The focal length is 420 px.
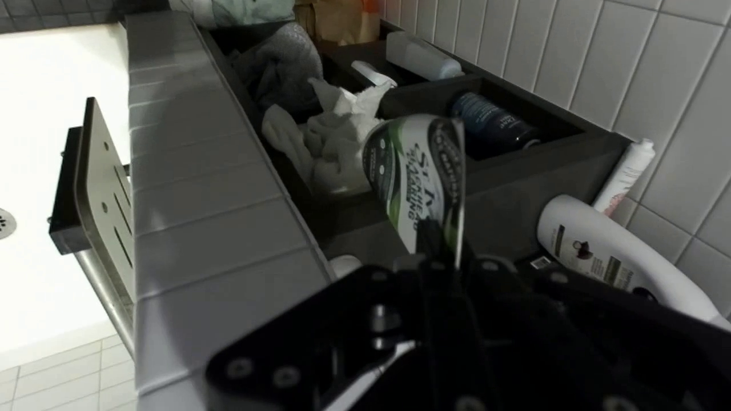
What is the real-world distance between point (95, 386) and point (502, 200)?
1.426m

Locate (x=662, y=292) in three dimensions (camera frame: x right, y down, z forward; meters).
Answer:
(0.295, 0.087, 0.417)

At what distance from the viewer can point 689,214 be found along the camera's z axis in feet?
1.698

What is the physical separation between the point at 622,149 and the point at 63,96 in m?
1.248

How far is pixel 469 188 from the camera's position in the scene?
468mm

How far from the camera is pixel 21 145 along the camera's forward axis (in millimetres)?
1096

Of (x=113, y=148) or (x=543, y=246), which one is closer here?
(x=543, y=246)

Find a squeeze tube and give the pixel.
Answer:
[413, 177]

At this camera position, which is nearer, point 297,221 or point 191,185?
point 297,221

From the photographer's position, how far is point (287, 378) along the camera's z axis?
3.40 inches

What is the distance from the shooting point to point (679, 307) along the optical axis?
0.405 meters

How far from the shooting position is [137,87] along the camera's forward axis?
64.6 centimetres

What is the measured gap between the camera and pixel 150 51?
788 mm

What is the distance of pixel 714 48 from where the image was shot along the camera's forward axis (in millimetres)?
456

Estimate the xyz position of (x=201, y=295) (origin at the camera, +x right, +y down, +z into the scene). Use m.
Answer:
(-0.119, 0.066, 0.305)

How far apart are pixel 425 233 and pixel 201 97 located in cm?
53.8

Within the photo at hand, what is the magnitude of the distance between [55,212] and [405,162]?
52.9cm

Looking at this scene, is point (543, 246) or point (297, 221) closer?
point (297, 221)
